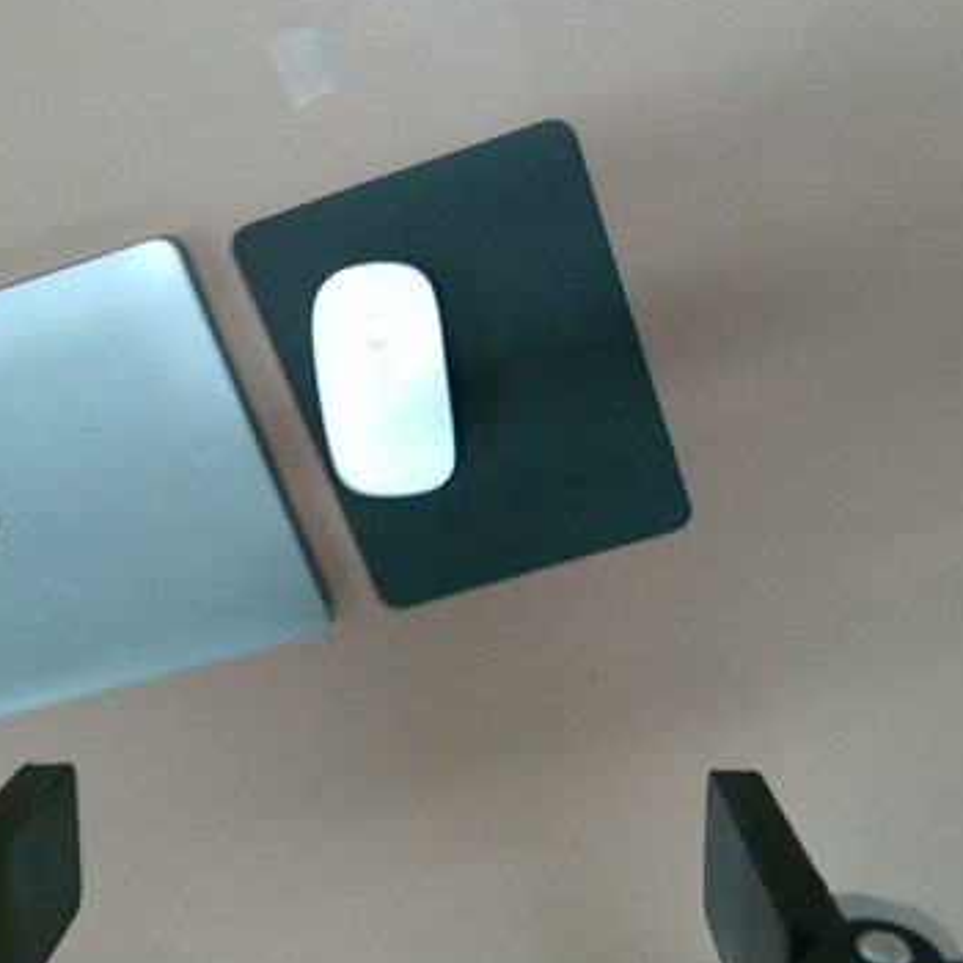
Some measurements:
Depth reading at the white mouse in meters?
0.480
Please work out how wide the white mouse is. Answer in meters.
0.060
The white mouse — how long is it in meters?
0.109
